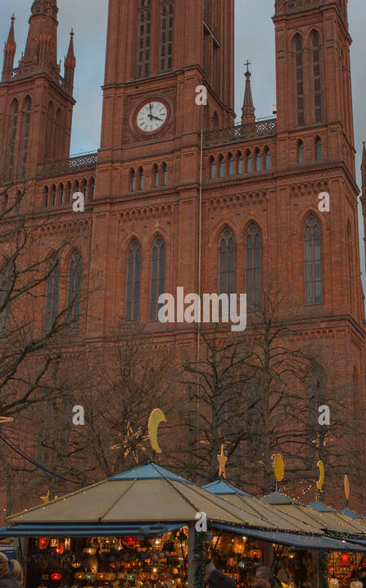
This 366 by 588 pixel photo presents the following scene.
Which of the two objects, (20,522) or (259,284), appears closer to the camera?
(20,522)

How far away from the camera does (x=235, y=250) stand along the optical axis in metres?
41.5

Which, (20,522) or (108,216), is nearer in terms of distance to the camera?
(20,522)

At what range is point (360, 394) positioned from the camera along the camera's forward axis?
116 feet

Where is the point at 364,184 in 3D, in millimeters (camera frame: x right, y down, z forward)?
(16432, -9787, 68290)

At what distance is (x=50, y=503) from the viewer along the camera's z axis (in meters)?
12.5

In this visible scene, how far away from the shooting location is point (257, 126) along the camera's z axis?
43.5 meters

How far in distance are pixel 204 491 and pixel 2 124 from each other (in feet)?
139

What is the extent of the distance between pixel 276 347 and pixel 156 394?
5270 mm

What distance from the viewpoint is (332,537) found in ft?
52.2

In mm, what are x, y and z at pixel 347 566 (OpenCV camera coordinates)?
(4875, 8046, 21626)

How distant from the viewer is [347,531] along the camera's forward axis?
17.5 meters

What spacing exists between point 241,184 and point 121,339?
16.0 m

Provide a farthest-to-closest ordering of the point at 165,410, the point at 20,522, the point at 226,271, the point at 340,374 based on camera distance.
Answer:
the point at 226,271 > the point at 340,374 > the point at 165,410 > the point at 20,522

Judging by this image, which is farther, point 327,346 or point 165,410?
point 327,346

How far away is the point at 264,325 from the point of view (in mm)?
31235

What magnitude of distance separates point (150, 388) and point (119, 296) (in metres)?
17.4

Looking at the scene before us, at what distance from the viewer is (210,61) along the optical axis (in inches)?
1927

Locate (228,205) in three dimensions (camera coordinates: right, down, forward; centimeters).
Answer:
(256, -488, 4213)

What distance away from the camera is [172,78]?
4588cm

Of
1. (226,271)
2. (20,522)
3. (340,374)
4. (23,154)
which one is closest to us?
(20,522)

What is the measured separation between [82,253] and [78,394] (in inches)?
733

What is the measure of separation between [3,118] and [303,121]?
68.3 ft
